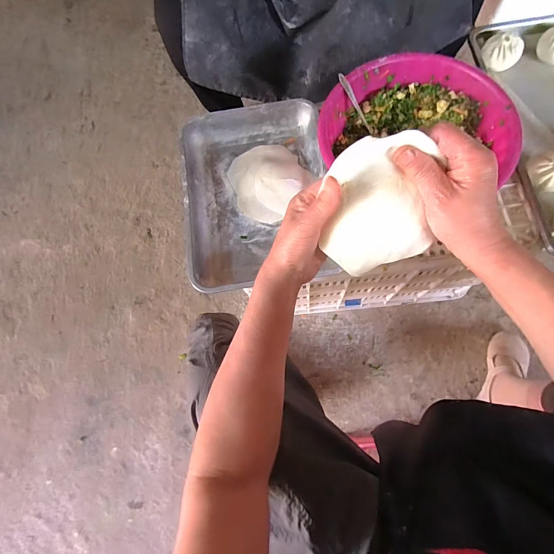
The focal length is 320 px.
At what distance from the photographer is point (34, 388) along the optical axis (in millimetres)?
879

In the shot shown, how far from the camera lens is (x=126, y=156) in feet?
3.629

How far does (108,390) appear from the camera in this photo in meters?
0.877

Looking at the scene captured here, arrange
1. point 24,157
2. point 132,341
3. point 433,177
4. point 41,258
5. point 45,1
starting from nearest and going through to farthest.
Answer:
point 433,177 → point 132,341 → point 41,258 → point 24,157 → point 45,1

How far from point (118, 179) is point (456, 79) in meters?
0.990

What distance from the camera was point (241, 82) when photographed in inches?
30.75

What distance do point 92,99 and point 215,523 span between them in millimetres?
1440

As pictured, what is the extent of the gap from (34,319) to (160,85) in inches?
36.82

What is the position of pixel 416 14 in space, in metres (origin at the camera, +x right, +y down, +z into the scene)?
(0.297, -0.558, 0.674)

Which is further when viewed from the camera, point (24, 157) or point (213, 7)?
point (24, 157)

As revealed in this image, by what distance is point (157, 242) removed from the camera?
0.999 metres

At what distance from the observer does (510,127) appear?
0.539m

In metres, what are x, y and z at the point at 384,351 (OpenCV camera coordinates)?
(0.287, 0.199, 0.843)

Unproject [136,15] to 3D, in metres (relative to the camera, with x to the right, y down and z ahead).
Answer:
(-0.613, -1.144, 1.386)

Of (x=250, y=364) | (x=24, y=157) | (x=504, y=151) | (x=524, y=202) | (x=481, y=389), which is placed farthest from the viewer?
(x=24, y=157)

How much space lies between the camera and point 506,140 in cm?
53.0

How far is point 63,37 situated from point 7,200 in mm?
776

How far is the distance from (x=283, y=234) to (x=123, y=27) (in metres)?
1.598

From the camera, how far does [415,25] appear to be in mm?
687

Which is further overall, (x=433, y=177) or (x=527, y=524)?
(x=527, y=524)

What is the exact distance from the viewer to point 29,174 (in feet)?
3.615

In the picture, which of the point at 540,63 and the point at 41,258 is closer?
the point at 540,63

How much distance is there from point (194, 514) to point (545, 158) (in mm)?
824
